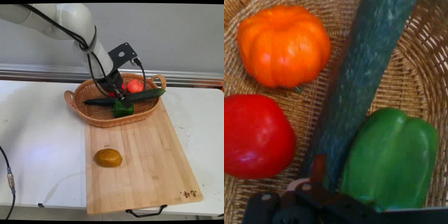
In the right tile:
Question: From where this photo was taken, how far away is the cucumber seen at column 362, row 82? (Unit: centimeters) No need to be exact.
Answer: 24 cm.

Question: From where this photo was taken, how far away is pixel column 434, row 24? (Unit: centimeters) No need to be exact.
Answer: 27 cm.

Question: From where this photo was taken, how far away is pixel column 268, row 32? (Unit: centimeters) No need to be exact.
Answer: 26 cm.

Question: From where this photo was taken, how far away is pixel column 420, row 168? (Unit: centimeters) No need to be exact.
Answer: 22 cm.

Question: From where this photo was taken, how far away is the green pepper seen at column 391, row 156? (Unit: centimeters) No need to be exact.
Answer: 23 cm.

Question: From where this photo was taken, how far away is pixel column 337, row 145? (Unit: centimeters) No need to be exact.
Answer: 24 cm.

